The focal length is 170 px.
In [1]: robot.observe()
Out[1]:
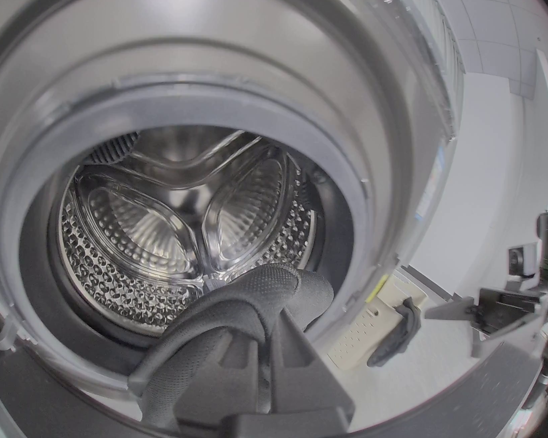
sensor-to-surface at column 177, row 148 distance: 11.4 inches
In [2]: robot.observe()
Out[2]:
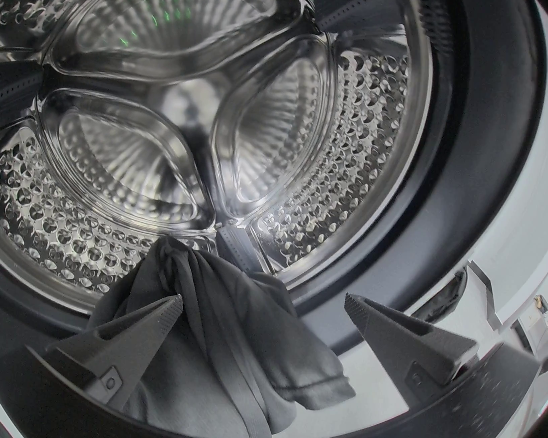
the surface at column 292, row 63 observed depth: 8.4 inches
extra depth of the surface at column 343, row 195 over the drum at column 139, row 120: 3.7 inches
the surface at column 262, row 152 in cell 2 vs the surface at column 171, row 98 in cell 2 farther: the surface at column 262, row 152 in cell 2
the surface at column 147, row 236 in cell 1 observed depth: 13.4 inches
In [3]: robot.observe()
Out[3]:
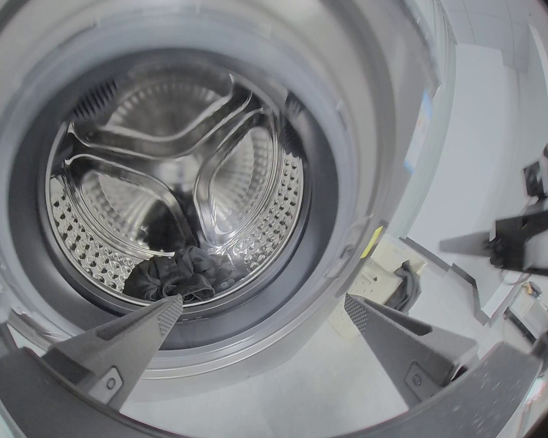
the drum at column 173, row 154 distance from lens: 12.0 inches
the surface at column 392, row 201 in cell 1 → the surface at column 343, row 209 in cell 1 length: 3.0 inches
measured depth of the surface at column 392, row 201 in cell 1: 6.6 inches
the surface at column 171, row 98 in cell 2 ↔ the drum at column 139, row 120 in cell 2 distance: 2.2 inches
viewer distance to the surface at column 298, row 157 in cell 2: 13.7 inches
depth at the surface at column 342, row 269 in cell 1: 7.3 inches
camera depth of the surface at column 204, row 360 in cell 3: 8.1 inches
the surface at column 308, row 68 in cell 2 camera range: 9.1 inches
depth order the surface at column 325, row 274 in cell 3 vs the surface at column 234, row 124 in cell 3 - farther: the surface at column 234, row 124 in cell 3
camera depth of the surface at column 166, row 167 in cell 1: 11.5 inches
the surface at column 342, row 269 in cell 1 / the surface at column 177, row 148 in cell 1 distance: 13.5 inches
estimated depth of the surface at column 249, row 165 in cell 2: 12.5 inches
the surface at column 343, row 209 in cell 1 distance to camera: 5.4 inches
